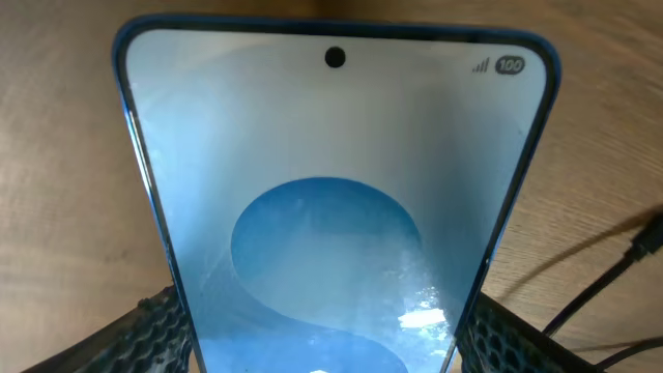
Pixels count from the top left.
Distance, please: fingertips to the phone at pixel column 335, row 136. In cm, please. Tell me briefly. About 5.5 centimeters.
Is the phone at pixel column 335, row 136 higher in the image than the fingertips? Yes.
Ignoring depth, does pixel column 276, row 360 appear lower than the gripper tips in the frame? Yes.
